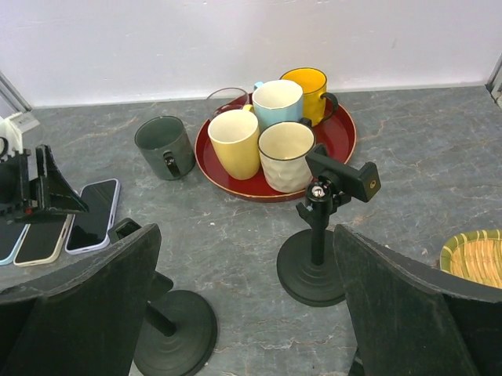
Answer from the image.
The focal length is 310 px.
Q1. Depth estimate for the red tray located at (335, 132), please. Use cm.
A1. 58.6

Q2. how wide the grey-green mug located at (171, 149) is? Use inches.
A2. 3.2

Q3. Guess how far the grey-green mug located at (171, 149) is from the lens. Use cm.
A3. 51.8

